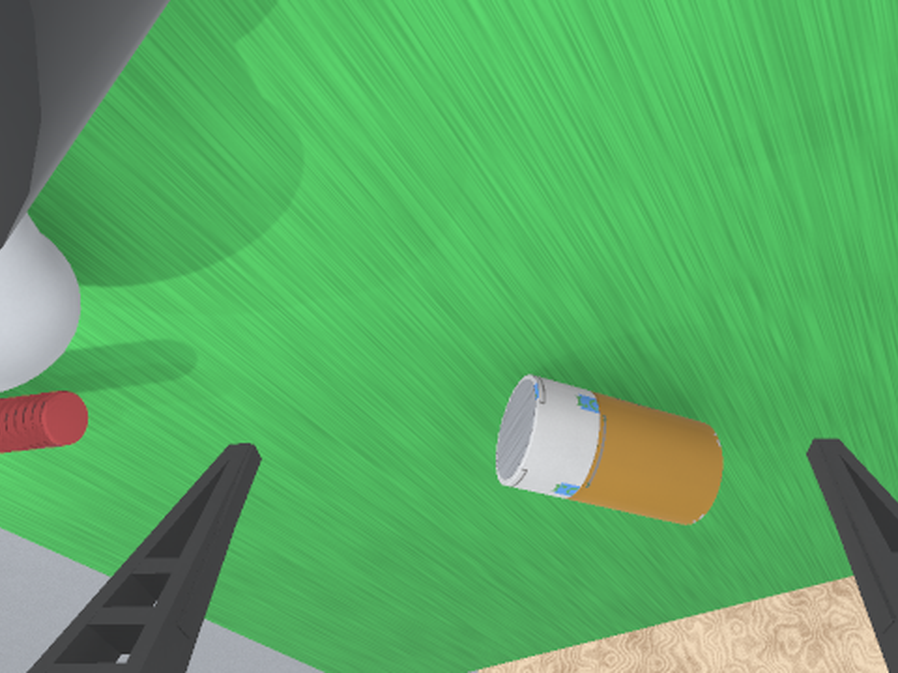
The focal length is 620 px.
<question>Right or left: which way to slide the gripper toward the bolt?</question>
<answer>Left.</answer>
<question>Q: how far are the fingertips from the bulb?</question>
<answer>11.2 centimeters.</answer>
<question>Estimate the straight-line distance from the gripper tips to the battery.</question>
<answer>5.4 centimeters.</answer>
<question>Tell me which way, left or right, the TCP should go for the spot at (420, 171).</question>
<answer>Left.</answer>
